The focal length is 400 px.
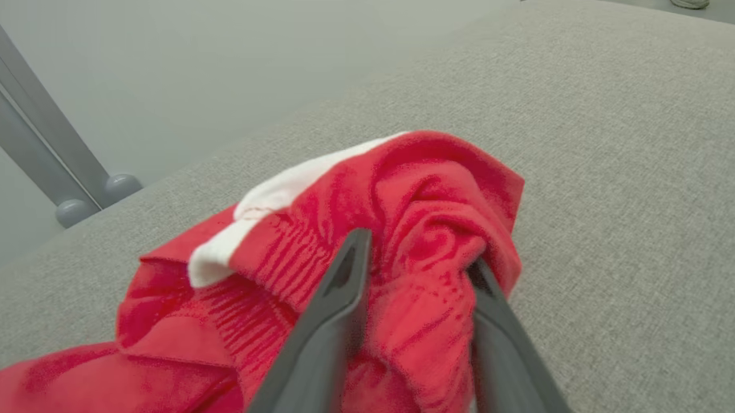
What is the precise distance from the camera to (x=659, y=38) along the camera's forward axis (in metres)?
0.356

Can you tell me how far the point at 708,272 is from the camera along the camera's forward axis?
0.554 feet

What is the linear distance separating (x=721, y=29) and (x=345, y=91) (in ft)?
1.245

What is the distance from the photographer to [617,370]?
0.468 ft

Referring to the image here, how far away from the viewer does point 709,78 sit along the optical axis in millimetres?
291

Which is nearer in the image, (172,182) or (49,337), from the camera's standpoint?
(49,337)

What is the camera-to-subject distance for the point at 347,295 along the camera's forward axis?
0.078m

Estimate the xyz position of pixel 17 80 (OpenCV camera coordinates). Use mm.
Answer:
(-383, -138, 446)

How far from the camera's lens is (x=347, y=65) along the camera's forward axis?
70.8 centimetres

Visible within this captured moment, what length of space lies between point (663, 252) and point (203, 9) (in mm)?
573

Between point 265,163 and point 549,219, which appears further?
point 265,163

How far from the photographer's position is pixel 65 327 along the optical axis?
19.8cm

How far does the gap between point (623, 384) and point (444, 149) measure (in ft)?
0.371

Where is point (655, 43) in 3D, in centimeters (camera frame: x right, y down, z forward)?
(26.7, -15.2, 34.6)

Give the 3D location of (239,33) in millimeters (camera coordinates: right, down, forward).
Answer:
(-178, -243, 570)

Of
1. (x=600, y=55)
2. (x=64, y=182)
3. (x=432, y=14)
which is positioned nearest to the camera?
(x=600, y=55)

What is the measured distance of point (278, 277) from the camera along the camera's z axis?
0.097 meters

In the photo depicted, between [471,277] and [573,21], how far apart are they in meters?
0.438

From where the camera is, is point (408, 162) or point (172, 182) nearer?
point (408, 162)

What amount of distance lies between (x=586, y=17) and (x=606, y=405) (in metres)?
0.431

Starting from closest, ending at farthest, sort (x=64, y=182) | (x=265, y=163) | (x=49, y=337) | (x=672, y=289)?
(x=672, y=289), (x=49, y=337), (x=265, y=163), (x=64, y=182)

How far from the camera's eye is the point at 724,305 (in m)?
0.156

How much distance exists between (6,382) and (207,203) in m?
0.149
